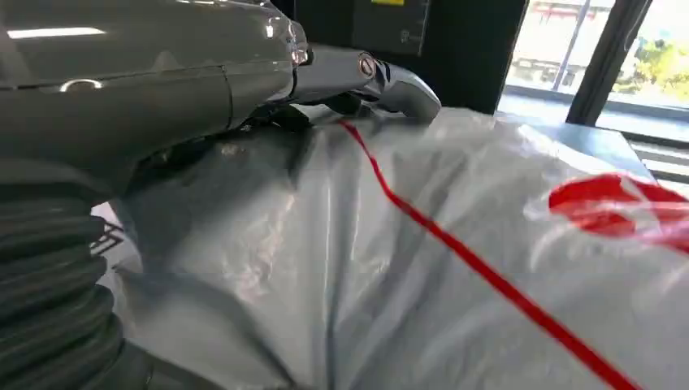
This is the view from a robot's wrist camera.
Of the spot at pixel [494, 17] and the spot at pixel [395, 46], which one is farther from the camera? the spot at pixel [395, 46]
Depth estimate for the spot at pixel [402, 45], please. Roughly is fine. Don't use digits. eight inches
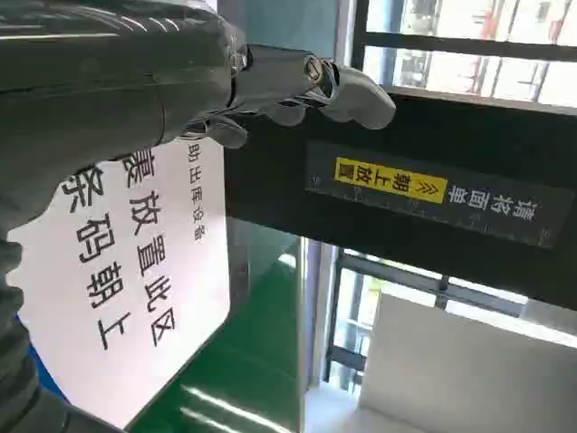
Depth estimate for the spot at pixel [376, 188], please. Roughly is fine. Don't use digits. thirteen inches
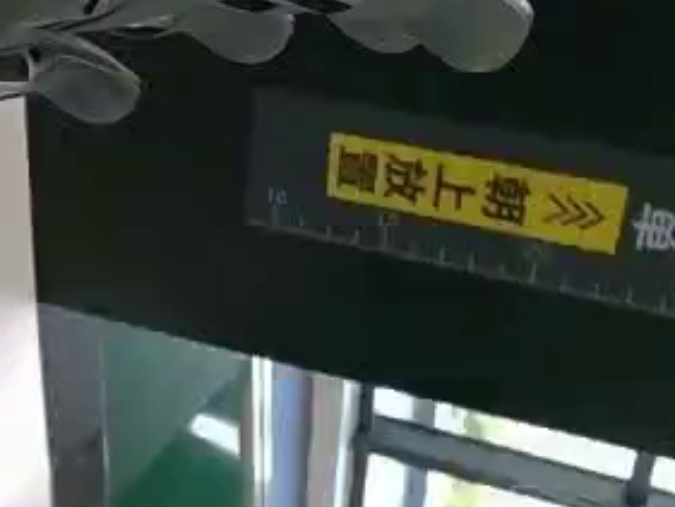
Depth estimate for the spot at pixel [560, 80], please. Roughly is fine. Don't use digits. twelve inches
